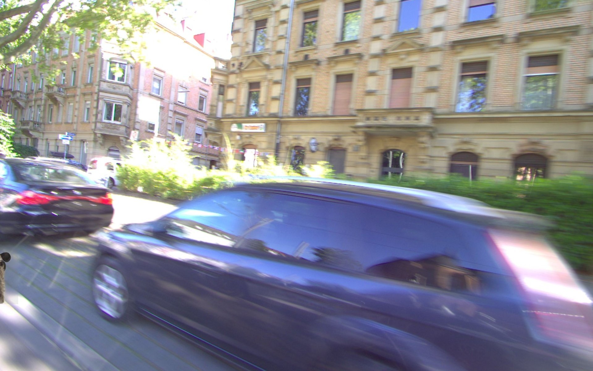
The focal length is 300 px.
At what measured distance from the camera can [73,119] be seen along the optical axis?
30.7 meters

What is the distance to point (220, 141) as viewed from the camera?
20452mm

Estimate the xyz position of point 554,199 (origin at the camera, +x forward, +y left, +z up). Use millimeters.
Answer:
(6852, -5772, -114)

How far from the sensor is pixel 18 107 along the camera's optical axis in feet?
123

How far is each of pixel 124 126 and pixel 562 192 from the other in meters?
30.9

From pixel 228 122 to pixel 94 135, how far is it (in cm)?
1669

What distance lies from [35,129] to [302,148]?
1320 inches

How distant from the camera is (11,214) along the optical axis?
4.72 meters

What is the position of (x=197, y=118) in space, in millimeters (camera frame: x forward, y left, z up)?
(35705, 11739, 8519)

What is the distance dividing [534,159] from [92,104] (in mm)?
33997

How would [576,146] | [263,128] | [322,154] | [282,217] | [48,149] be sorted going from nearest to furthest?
[282,217] → [576,146] → [322,154] → [263,128] → [48,149]

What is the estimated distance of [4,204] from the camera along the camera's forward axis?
4827 mm

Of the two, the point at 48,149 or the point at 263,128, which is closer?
the point at 263,128

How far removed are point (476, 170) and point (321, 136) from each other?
7621mm

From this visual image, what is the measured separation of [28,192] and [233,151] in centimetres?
1276

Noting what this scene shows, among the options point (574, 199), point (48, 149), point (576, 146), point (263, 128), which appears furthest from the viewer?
point (48, 149)

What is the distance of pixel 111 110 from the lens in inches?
1220

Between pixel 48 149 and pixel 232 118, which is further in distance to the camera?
pixel 48 149

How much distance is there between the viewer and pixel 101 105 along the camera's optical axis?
2738cm

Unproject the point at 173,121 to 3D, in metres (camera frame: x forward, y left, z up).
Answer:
(32.92, 13.47, 7.46)

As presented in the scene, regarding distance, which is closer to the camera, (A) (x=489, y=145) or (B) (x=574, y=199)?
(B) (x=574, y=199)

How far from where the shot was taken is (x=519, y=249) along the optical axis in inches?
57.7

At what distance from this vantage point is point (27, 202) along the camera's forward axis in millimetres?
4848
